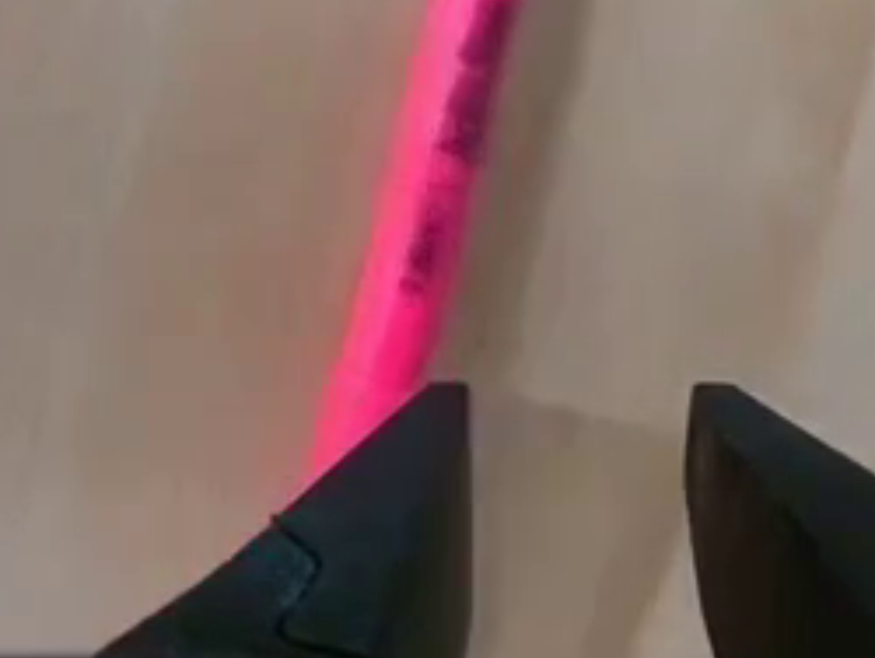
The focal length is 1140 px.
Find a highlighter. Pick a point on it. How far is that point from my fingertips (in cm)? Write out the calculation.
Where the fingertips would meet: at (595, 450), depth ≈ 11.0 cm
Highlighter: at (446, 110), depth ≈ 13.7 cm
Ahead = object depth - fingertip depth = 13.7 - 11.0 = 2.7 cm
Right of the fingertips ≈ -1.5 cm
Down from the fingertips ≈ -3.6 cm
Straight-line distance = sqrt(ahead^2 + right^2 + down^2) = sqrt(2.7^2 + (-1.5)^2 + (-3.6)^2) = 4.7 cm
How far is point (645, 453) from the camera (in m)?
0.155
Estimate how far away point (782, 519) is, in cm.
7.8
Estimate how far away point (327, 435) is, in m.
0.138
